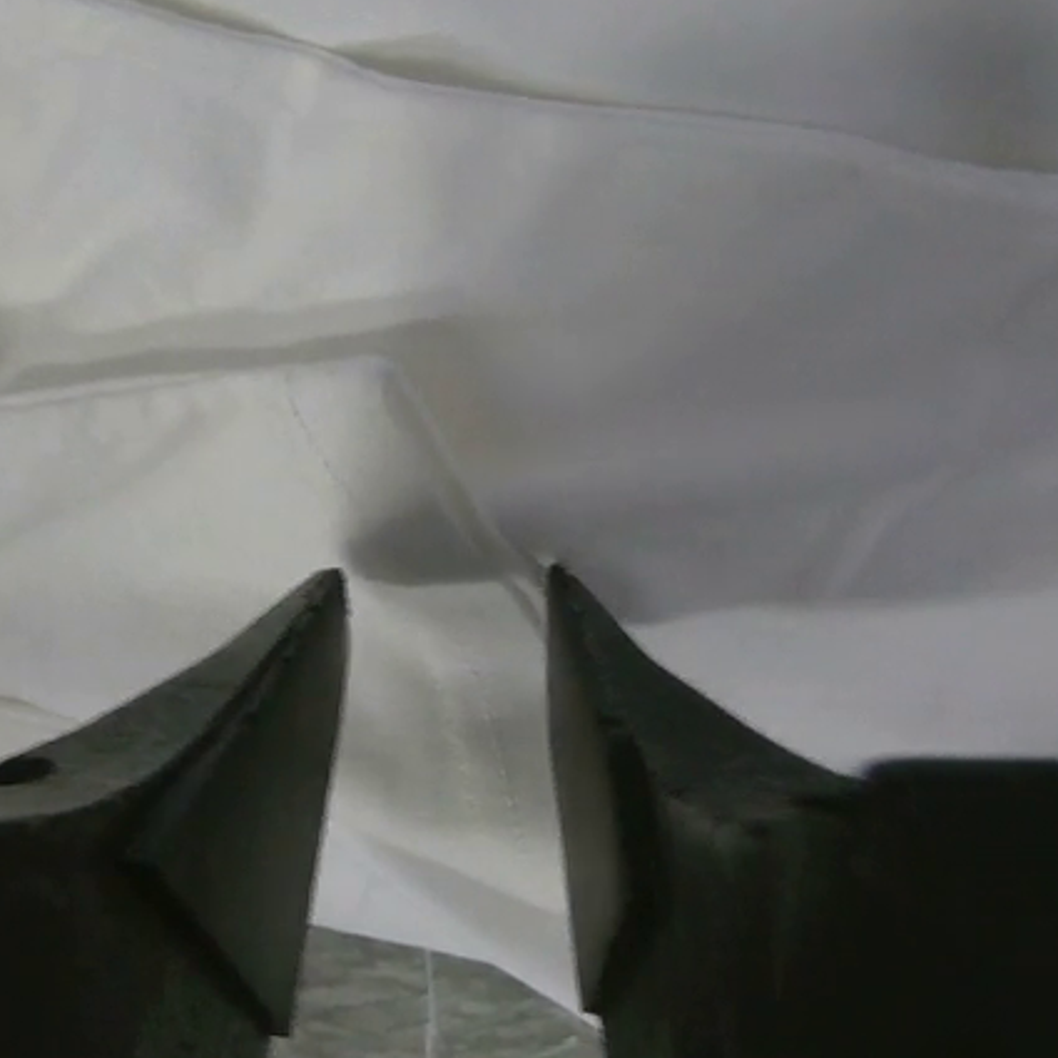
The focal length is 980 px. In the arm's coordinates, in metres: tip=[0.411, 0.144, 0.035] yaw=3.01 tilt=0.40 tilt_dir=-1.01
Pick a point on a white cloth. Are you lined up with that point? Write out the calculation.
White cloth: at (95, 314)
Where the gripper would land: (474, 530)
Offset right in the picture ≈ -0.064 m
Offset up in the picture ≈ 0.033 m
Picture right, in the arm's axes = (cos(yaw), sin(yaw)) = (cos(3.01), sin(3.01)) = (-0.991, 0.131)
Picture up, in the arm's axes = (-sin(yaw), cos(yaw)) = (-0.131, -0.991)
Move = offset right · picture right + offset up · picture up = -0.064 · (-0.991, 0.131) + 0.033 · (-0.131, -0.991) = (0.059, -0.041) m
Target = tip + move = (0.411, 0.144) + (0.059, -0.041) = (0.470, 0.103) m
Distance to move = √(0.059² + (-0.041)²) = 0.072 m
Lined up (within 0.02 m)? 0.072 ≥ 0.02, so no
